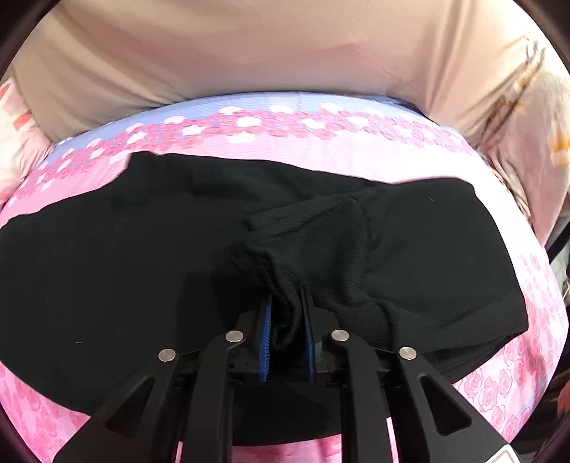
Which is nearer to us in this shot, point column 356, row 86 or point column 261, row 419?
point column 261, row 419
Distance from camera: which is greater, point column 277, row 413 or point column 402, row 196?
point column 402, row 196
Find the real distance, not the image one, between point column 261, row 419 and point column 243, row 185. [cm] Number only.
17.6
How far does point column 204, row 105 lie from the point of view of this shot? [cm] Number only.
36.2
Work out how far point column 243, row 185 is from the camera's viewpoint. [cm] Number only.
18.3
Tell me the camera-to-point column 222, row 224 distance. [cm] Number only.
16.8
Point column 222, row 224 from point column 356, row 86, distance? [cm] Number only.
42.7
